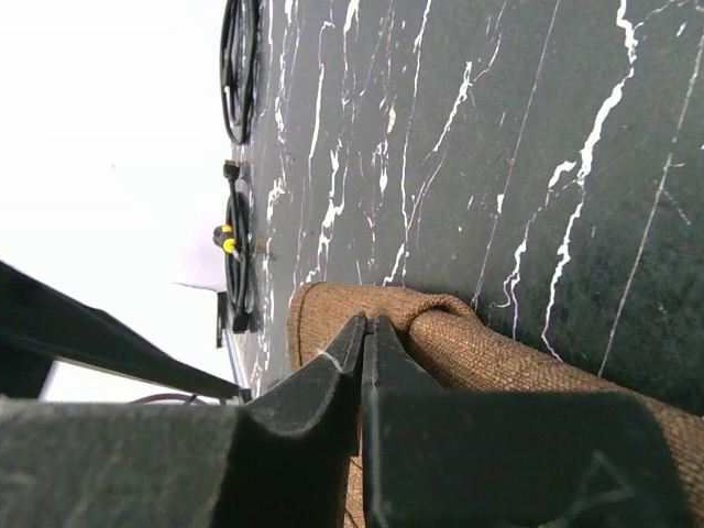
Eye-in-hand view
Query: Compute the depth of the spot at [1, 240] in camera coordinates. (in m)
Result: Depth: 0.554 m.
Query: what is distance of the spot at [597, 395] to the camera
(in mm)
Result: 33 mm or so.
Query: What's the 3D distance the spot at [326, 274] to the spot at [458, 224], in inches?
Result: roughly 4.8 in
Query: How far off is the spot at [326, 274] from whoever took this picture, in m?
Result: 0.244 m, roughly.
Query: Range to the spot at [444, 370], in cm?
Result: About 11.4 cm.
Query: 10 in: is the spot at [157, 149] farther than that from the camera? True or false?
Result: True.
